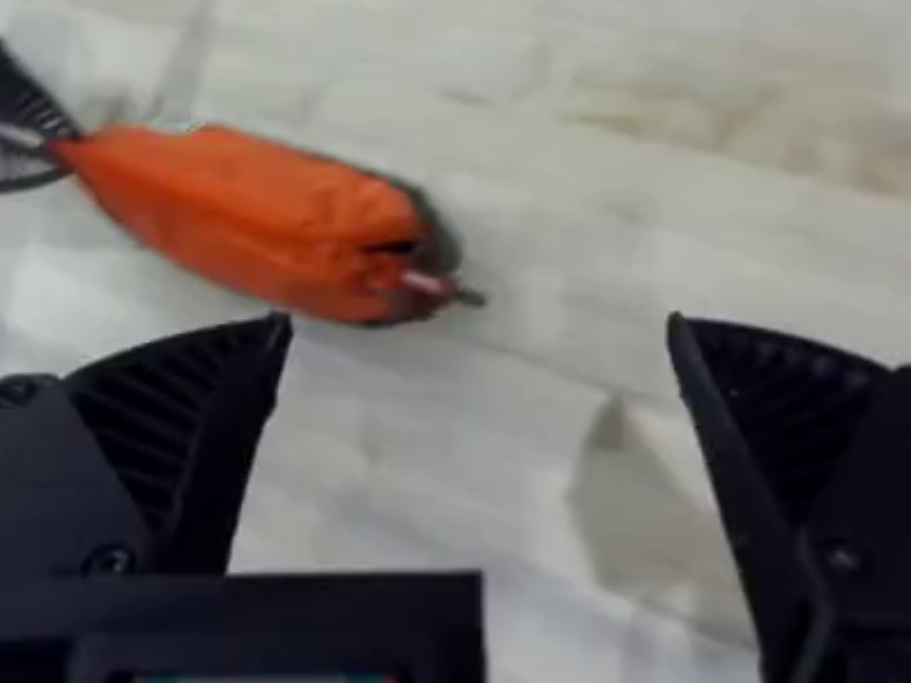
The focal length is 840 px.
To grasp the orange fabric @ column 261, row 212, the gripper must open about 8.0 cm.
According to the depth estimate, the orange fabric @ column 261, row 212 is 41.4 cm from the camera.
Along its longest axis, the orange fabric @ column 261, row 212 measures 19.9 cm.
